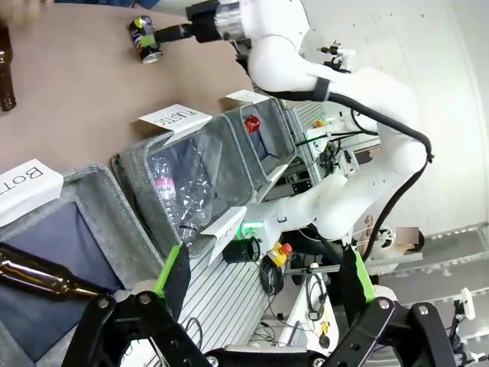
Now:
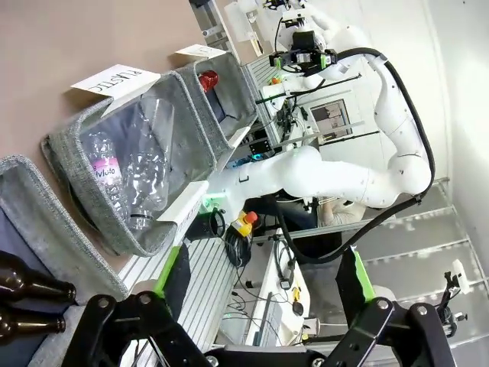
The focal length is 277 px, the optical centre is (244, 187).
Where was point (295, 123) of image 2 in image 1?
[337, 165]
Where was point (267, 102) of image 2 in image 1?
[310, 144]
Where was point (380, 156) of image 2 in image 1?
[421, 200]
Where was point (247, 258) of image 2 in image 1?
[279, 288]
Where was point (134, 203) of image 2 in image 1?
[183, 218]
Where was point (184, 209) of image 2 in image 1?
[224, 227]
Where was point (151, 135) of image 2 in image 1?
[201, 164]
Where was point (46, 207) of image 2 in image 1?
[116, 206]
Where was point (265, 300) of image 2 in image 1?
[292, 327]
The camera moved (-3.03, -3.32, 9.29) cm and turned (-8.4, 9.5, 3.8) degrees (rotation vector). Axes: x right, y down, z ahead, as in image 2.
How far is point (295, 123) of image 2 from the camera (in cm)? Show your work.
In image 1: (337, 165)
Lens distortion: small
With the camera's turn undone = (337, 165) rotated by (8.4, -9.5, -3.8) degrees = (287, 120)
Shift in x = 287 − 295 = -8 px, too small to triangulate
Depth ≈ 234.9 cm
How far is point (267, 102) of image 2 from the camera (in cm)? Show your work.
In image 1: (310, 144)
Lens distortion: small
With the camera's turn undone = (310, 144) rotated by (8.4, -9.5, -3.8) degrees = (260, 100)
Shift in x = 260 − 267 = -7 px, too small to triangulate
Depth ≈ 181.2 cm
